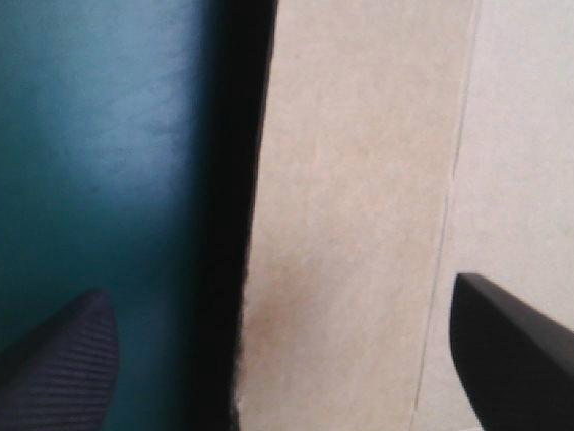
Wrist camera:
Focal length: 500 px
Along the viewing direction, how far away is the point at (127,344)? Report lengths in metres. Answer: It's roughly 0.152 m from the lens.
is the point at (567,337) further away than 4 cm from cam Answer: Yes.
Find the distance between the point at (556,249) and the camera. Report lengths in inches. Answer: Depth: 9.4 in.
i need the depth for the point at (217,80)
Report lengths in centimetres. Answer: Around 14.9 cm.
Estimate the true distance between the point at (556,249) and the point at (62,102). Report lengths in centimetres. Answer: approx 21.8 cm
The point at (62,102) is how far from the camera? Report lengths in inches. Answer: 5.2 in or so.
